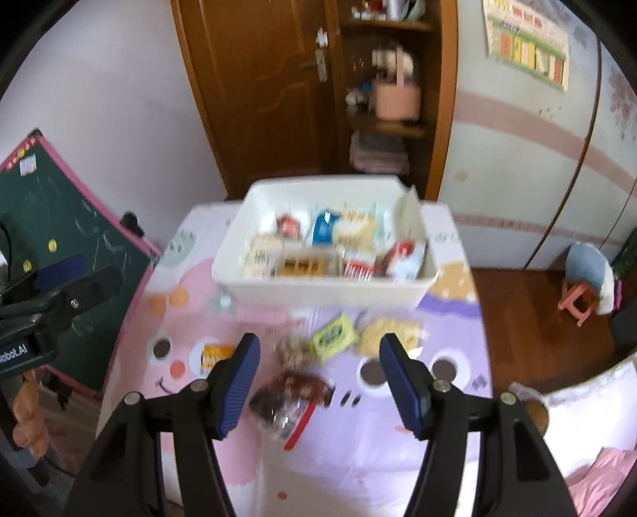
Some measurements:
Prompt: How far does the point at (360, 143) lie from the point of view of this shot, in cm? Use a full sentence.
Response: The camera is separated from the point at (360, 143) by 109.0 centimetres.

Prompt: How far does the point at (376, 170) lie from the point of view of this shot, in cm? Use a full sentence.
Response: The camera is separated from the point at (376, 170) by 104.5 centimetres.

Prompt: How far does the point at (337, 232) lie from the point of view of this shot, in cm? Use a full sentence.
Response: The camera is separated from the point at (337, 232) by 42.9 centimetres.

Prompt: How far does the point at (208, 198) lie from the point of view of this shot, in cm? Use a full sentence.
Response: The camera is separated from the point at (208, 198) by 147.6 centimetres.

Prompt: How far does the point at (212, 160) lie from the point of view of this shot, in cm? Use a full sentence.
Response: The camera is separated from the point at (212, 160) by 143.7 centimetres.

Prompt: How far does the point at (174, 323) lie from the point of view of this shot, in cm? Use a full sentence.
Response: The camera is separated from the point at (174, 323) by 38.2 centimetres.

